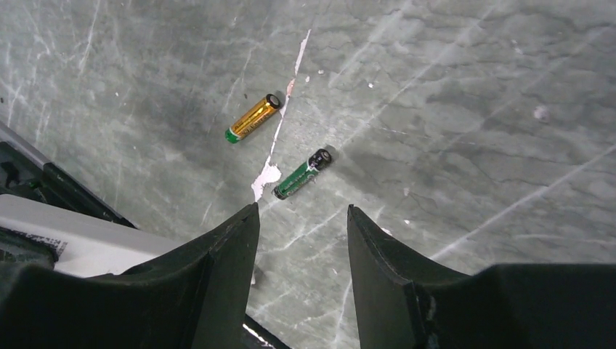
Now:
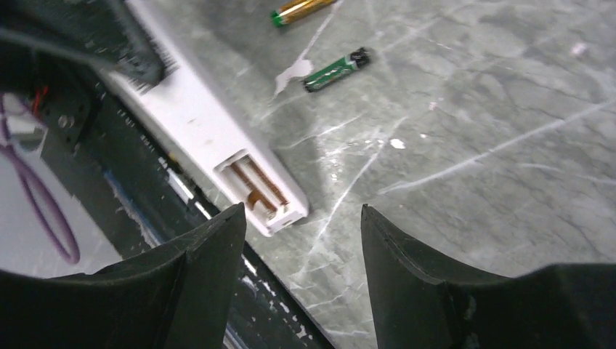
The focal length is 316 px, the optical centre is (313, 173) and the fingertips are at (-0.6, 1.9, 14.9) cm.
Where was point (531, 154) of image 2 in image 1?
[523, 225]
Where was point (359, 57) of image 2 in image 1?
[320, 158]
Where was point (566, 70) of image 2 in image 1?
[533, 135]
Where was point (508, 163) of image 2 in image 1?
[501, 236]
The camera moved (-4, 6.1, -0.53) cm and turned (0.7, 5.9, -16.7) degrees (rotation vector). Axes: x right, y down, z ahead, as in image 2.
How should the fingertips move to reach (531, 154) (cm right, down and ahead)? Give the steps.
Match in image 1: (523, 225)
Lens distortion: small
Without the rotation = (523, 225) rotated by (-0.7, -5.9, 16.7) degrees = (457, 276)
Shift in y = 276 - 154 = 122 px
Pixels from centre = 276 - 173 = 103 px
Depth = (focal length * move down - pixels from centre * move ahead) / shift = (316 * 6.1 - 103 * (-0.53)) / 122 = (1927.6 - (-54.59)) / 122 = 1982.19 / 122 = 16.2 cm
Right of the camera = (x - centre x) * depth / focal length = (531 - 313) * 16.2 / 316 = 11.2 cm
Down from the camera = (y - centre y) * depth / focal length = (154 - 173) * 16.2 / 316 = -1.0 cm
Offset = (right, down, depth) - fingertips = (11.2, -1.0, 16.2) - (-0.6, 1.9, 14.9) = (11.8, -2.9, 1.3) cm
Would the fingertips close on that exact spot? no
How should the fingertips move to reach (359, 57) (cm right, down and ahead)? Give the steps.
Match in image 1: (320, 158)
Lens distortion: small
Without the rotation = (320, 158) rotated by (-0.7, -5.9, 16.7) degrees = (291, 160)
Shift in y = 160 - 57 = 103 px
Pixels from centre = 160 - 173 = -13 px
Depth = (focal length * move down - pixels from centre * move ahead) / shift = (316 * 6.1 - (-13) * (-0.53)) / 103 = (1927.6 - 6.89) / 103 = 1920.71 / 103 = 18.6 cm
Right of the camera = (x - centre x) * depth / focal length = (359 - 313) * 18.6 / 316 = 2.7 cm
Down from the camera = (y - centre y) * depth / focal length = (57 - 173) * 18.6 / 316 = -6.8 cm
Offset = (right, down, depth) - fingertips = (2.7, -6.8, 18.6) - (-0.6, 1.9, 14.9) = (3.3, -8.7, 3.7) cm
Would the fingertips close on that exact spot? no
